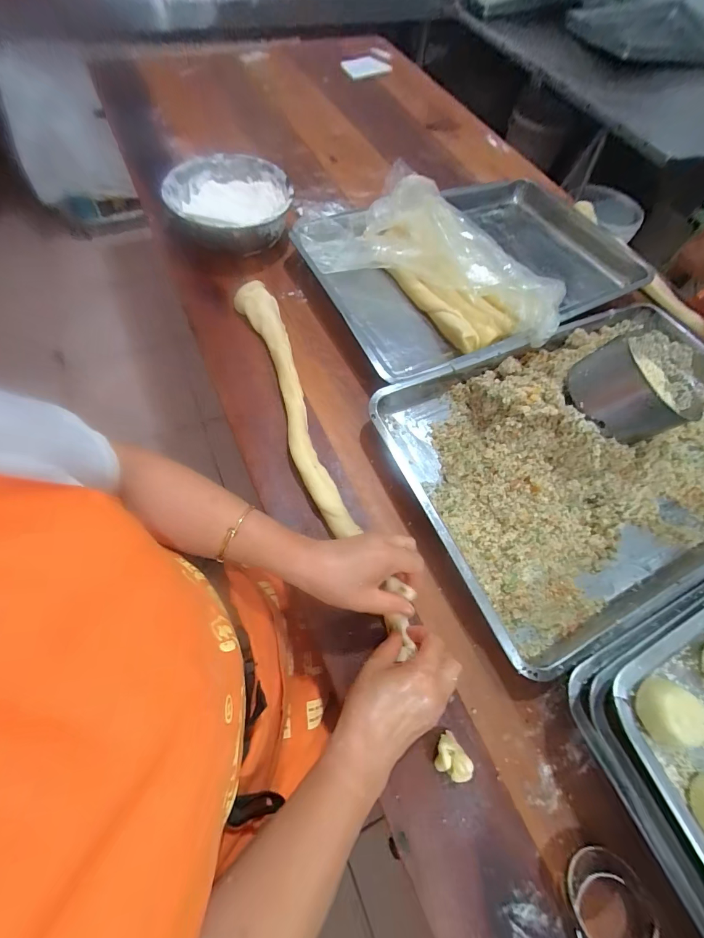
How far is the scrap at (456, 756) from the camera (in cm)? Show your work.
Edge pixels: (440, 734), (472, 779)
Actual size ≈ 5.4 cm
Size in pixels = √((472 − 440)² + (779 − 734)²) = 55 px
Focal length ≈ 350 px
Depth = focal length × actual size ÷ size in pixels = 350 × 5.4 ÷ 55 = 34.4 cm
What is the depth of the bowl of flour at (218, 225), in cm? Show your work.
Edge pixels: (161, 198), (293, 198)
Actual size ≈ 24.8 cm
Size in pixels = 293 − 161 = 132 px
Depth = focal length × actual size ÷ size in pixels = 350 × 24.8 ÷ 132 = 65.8 cm
